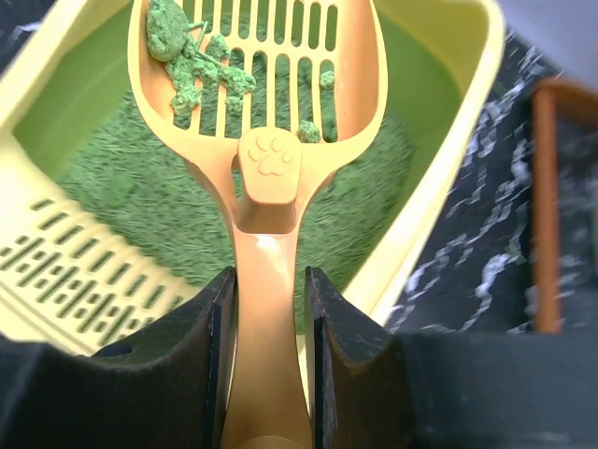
- For this image, determine the depth of the spot at (461, 231). Round it.
- 39 cm
- Work out how far the spot at (60, 232) is from the spot at (261, 425). Round it.
- 18 cm
- depth of the spot at (261, 425)
Round it.
- 11 cm
- how far between the spot at (461, 231) and the spot at (41, 277)
Round it.
- 35 cm
